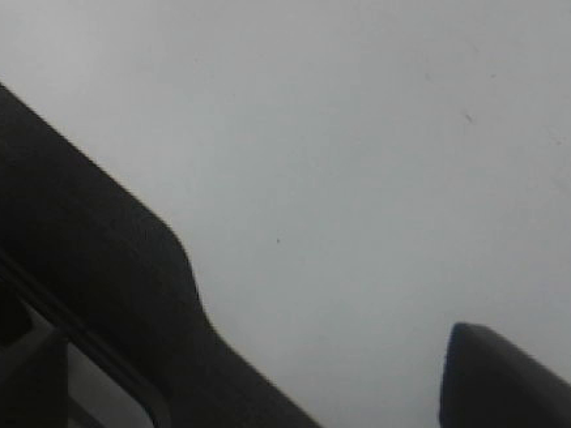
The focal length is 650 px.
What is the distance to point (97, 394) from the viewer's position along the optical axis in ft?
2.19

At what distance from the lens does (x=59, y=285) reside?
104.3 centimetres

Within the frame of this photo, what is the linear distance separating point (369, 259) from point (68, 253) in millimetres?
831

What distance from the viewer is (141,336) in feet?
3.42

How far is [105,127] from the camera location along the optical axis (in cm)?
32.1

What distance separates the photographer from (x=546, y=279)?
31.9cm

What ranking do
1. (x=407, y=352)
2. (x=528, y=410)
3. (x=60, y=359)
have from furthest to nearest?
1. (x=407, y=352)
2. (x=60, y=359)
3. (x=528, y=410)

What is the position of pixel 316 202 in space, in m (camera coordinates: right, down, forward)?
(0.015, -0.005, 0.320)

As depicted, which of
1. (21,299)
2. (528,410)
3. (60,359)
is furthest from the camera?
(21,299)

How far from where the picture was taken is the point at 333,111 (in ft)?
1.07

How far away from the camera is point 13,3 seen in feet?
1.08

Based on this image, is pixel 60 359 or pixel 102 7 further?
pixel 102 7

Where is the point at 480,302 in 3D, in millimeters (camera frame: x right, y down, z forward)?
(92, 42, 316)

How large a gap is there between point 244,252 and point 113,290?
78.2 centimetres

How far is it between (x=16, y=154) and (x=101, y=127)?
2.680 ft

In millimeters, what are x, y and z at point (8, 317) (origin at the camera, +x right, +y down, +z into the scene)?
(-306, 115, 714)

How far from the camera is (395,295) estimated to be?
31.4 cm

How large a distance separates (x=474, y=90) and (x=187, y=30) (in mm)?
148

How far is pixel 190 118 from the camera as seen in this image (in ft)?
1.06

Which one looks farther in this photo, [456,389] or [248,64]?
[248,64]

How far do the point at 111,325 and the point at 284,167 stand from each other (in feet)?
2.62

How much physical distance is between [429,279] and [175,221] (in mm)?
125

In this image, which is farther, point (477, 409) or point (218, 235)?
point (218, 235)
